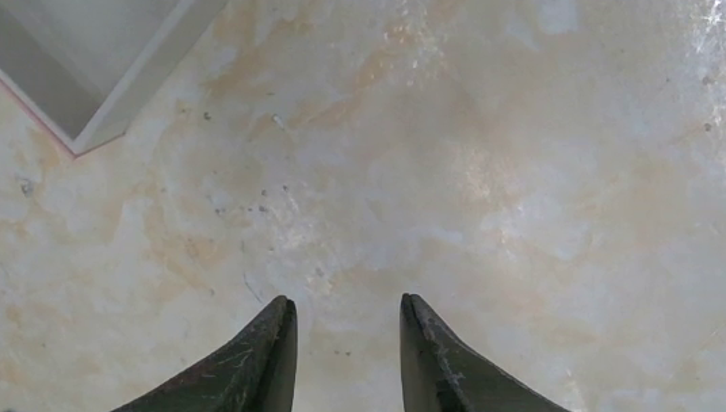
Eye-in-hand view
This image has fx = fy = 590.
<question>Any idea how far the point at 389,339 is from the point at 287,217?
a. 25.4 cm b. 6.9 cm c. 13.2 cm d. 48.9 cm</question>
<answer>b</answer>
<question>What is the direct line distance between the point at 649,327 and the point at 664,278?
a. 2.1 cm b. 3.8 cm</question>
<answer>a</answer>
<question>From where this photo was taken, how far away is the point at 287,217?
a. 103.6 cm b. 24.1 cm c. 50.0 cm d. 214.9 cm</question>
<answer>b</answer>
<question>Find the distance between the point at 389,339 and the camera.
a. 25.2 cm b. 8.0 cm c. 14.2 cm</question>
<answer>a</answer>
